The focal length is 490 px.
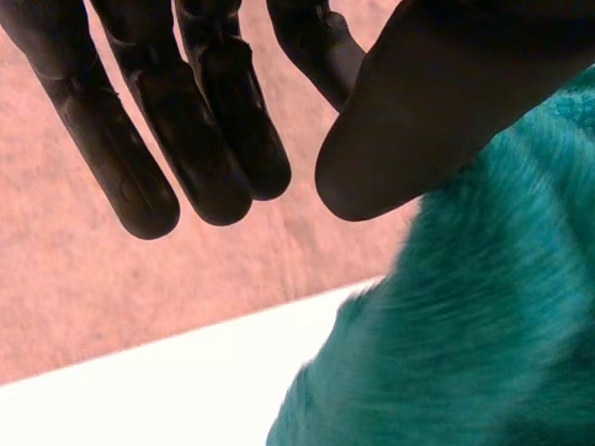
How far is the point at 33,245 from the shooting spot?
0.60m

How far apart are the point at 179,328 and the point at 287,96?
36.2cm

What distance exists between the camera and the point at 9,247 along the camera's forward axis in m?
0.60

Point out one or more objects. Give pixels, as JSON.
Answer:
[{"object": "towel", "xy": [499, 361]}]

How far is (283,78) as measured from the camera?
0.68 metres

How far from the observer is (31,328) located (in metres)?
0.62

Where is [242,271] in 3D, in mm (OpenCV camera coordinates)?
(-80, 70, 695)

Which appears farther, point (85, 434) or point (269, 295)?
point (269, 295)

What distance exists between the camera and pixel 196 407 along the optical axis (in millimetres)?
465

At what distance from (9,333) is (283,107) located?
47.5 cm

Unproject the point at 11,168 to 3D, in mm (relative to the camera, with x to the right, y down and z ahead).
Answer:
(-357, -68, 587)

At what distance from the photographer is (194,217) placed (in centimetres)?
66.4

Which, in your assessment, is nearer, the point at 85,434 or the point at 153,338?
the point at 85,434

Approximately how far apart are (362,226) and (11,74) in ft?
1.69

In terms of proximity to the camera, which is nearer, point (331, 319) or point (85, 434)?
point (85, 434)

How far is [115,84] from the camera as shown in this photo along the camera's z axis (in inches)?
24.18

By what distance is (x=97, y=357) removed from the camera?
0.65 m

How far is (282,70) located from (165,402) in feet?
1.50
